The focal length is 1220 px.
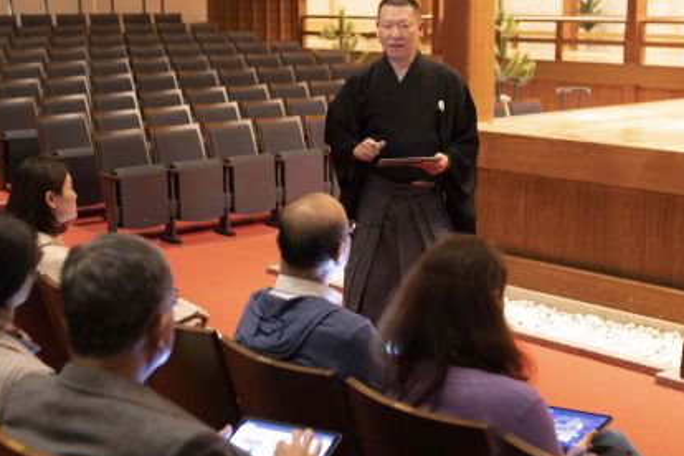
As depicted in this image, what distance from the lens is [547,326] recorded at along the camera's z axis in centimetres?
534

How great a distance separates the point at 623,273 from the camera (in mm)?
5483

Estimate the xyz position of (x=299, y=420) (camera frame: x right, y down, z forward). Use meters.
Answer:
(-0.09, 0.41, 2.57)

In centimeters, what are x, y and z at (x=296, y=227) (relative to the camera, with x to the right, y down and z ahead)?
(-10, 0, 277)

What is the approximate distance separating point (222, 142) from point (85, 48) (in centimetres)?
433

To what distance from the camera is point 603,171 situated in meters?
5.32

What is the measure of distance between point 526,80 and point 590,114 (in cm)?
564

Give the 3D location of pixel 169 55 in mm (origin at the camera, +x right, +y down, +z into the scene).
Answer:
(-1705, -1704, 12170)

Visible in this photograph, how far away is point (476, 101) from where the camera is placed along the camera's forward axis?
591cm

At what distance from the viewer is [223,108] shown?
8228 millimetres

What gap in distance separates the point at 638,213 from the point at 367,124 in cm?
164

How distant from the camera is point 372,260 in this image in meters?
4.33

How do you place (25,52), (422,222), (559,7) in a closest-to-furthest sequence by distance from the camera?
(422,222) < (25,52) < (559,7)

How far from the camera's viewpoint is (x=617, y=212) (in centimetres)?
547

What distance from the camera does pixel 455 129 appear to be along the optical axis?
4315mm

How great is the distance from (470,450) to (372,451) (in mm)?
320

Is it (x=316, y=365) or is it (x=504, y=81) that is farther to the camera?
(x=504, y=81)

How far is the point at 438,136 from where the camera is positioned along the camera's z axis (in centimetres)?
431

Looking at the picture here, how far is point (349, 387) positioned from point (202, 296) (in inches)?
140

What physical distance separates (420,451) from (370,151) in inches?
80.4

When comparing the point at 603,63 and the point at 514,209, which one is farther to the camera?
the point at 603,63

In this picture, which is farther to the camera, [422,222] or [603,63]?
[603,63]

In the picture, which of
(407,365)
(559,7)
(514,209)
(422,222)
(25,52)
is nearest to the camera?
(407,365)
